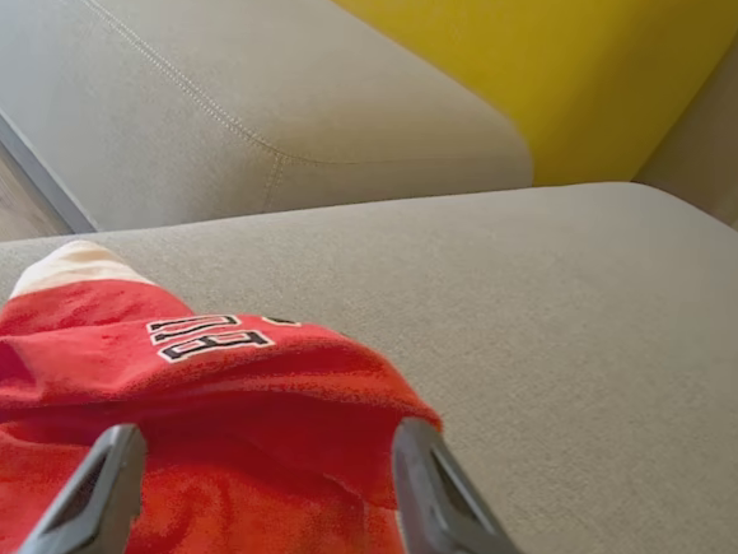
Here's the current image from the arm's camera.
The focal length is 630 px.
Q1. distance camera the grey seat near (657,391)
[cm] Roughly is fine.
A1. 39

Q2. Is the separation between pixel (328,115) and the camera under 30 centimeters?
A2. no

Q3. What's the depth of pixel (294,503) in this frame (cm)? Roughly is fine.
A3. 13

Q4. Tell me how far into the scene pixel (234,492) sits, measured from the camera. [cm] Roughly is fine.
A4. 13

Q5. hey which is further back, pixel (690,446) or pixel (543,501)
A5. pixel (690,446)

